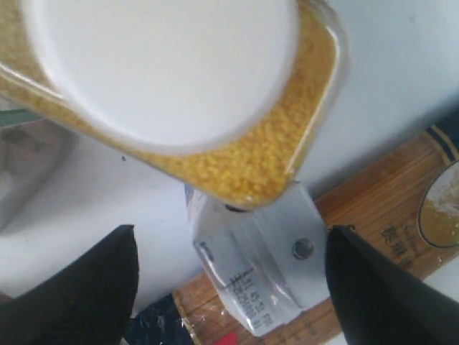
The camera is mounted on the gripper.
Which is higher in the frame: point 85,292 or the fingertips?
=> the fingertips
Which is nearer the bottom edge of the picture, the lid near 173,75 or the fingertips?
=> the fingertips
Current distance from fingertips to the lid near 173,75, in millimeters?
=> 81 millimeters
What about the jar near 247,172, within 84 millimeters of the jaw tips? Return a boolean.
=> true
